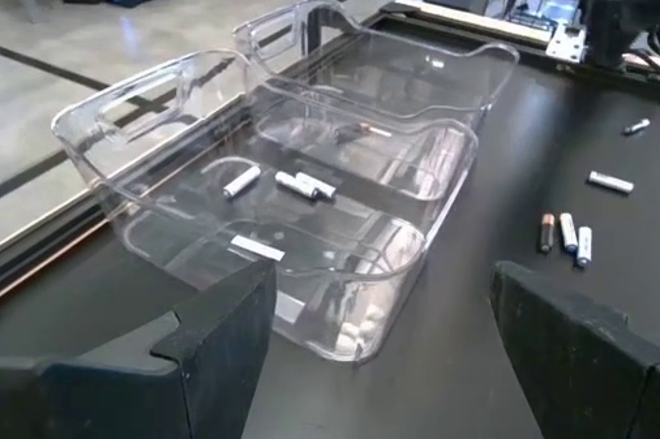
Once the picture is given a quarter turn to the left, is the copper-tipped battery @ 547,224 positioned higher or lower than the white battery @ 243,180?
higher
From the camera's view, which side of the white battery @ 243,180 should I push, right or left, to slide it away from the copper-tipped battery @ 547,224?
right
